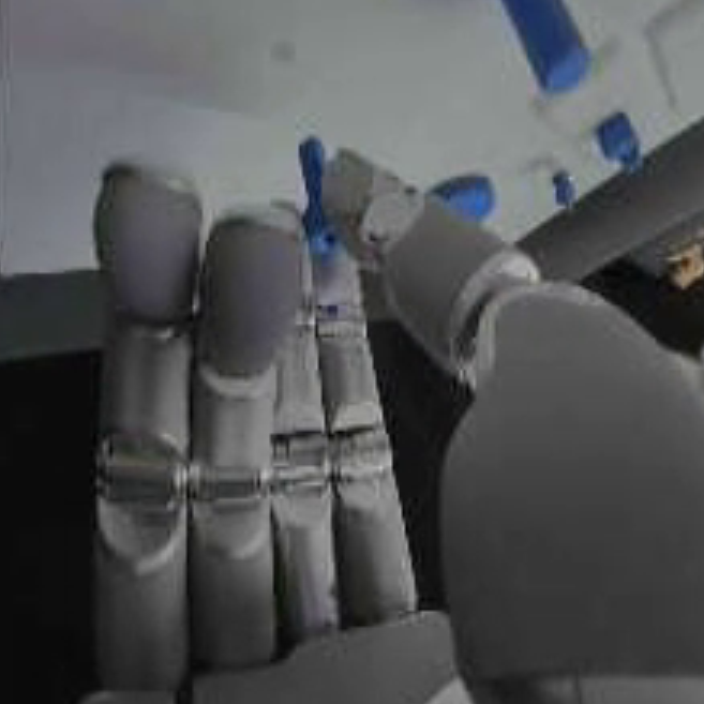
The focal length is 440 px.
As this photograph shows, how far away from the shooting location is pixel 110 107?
117 millimetres

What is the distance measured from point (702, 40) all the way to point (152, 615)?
295mm

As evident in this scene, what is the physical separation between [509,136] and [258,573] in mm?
216

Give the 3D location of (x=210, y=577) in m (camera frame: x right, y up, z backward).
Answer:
(-0.030, -0.037, -0.084)

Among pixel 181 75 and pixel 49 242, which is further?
pixel 49 242

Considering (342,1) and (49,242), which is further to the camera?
(49,242)

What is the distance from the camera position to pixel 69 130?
117mm

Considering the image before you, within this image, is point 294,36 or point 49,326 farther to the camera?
point 49,326

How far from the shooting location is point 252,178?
0.597ft

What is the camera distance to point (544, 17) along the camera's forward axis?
0.094 meters

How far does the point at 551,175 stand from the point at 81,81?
0.925 feet

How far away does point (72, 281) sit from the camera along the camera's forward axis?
227 millimetres

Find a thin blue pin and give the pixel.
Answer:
[310,194]

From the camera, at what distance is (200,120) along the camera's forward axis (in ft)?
0.455

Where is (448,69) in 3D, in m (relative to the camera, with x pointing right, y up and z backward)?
(0.036, 0.091, -0.156)

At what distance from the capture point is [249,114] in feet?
0.477

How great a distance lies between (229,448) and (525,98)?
187 millimetres

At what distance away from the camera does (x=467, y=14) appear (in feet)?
0.423
